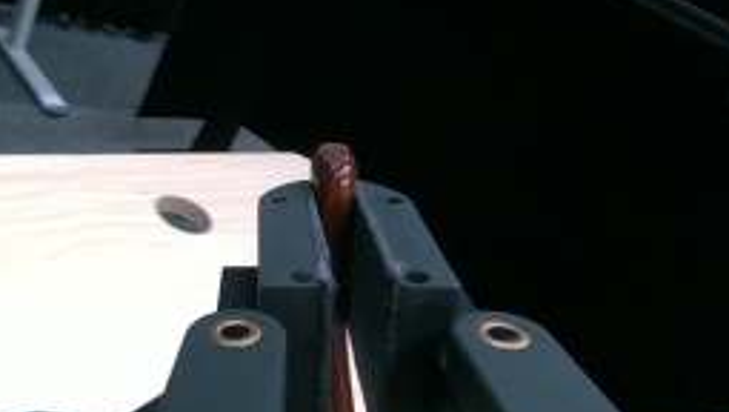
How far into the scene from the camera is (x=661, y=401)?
1.354m

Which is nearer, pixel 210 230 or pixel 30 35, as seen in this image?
pixel 210 230

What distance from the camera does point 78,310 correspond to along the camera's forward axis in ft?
1.173

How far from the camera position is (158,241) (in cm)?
45.4

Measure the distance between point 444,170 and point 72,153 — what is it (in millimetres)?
1037

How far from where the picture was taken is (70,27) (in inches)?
93.04

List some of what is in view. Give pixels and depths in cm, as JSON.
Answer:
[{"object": "spoon handle", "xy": [333, 175], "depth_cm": 10.9}]

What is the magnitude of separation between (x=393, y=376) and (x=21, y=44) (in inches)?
88.19

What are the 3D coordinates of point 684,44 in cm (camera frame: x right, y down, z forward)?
(61.0, -31.4, 128.7)

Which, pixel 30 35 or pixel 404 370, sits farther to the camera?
pixel 30 35

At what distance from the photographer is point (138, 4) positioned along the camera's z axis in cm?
250.3

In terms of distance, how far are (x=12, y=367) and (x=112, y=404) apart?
56 mm

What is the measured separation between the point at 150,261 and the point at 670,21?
1.170 meters

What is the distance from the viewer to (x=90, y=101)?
1967 mm

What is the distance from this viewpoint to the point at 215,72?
168.5cm

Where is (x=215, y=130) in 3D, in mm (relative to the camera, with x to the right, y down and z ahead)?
(-434, -220, 1759)

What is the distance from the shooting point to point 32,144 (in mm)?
1612
